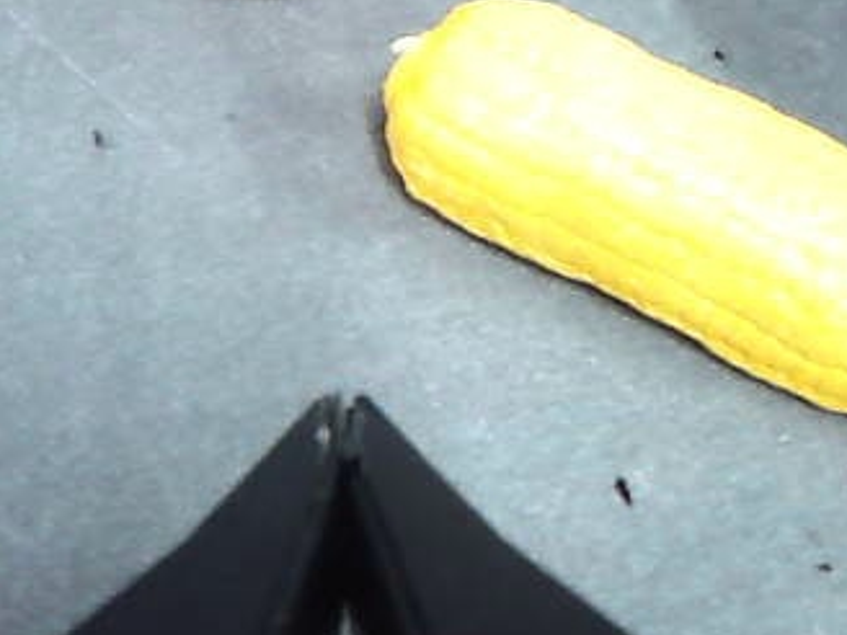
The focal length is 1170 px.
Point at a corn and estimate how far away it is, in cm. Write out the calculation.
Location: (646, 181)
Endpoints: (695, 339), (804, 125)
Apparent size = sqrt((804 - 695)^2 + (339 - 125)^2) = 240 px
Physical size: about 4.3 cm
Distance from the camera = focal length * physical size / apparent size = 1170 * 4.3 / 240 = 21.0 cm
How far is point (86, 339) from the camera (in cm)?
21.3
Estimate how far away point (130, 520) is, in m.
0.19
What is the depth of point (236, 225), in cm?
23.3
